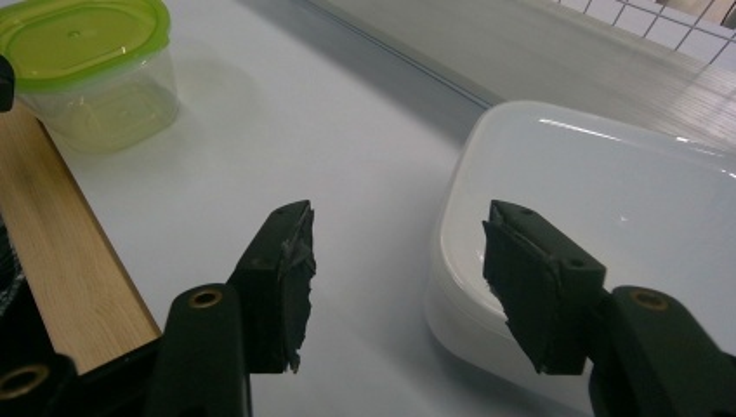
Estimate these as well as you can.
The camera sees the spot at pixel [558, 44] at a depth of 295 mm.
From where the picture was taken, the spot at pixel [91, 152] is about 237 mm away.
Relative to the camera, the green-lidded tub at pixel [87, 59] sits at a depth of 200 mm.
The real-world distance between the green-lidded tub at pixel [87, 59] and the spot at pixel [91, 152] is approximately 62 mm.
